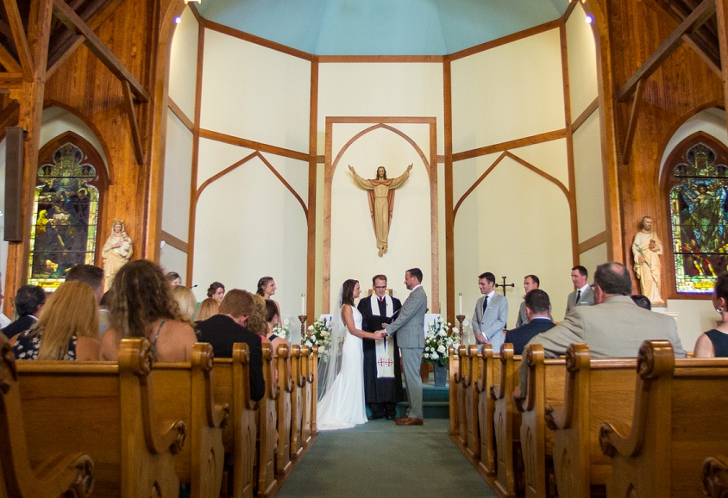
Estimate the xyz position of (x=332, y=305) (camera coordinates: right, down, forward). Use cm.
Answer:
(-46, 82, 1224)

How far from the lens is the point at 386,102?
503 inches

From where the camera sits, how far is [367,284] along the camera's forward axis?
12130 millimetres

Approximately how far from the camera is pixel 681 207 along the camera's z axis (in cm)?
1035

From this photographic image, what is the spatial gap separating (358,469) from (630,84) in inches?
249

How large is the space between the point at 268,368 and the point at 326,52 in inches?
363

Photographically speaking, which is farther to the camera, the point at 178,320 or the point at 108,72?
the point at 108,72

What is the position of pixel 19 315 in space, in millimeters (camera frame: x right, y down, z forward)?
(-1728, 332, 4217)

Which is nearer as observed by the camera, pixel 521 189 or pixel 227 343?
pixel 227 343

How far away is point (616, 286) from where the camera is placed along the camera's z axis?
3854 millimetres

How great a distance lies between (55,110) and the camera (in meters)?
10.4

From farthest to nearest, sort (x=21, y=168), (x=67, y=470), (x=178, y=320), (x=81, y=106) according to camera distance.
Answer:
1. (x=81, y=106)
2. (x=21, y=168)
3. (x=178, y=320)
4. (x=67, y=470)

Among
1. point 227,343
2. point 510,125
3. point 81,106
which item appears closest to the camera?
point 227,343

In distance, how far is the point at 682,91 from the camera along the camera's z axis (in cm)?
990

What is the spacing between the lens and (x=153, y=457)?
7.56 ft

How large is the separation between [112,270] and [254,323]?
4.68m

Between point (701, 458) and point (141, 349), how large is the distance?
144 centimetres

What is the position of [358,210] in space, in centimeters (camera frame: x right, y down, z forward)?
(-8, -59, 1252)

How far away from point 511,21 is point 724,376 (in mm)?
10681

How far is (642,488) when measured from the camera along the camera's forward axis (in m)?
2.13

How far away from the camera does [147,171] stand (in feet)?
32.5

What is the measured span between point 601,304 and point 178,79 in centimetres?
841
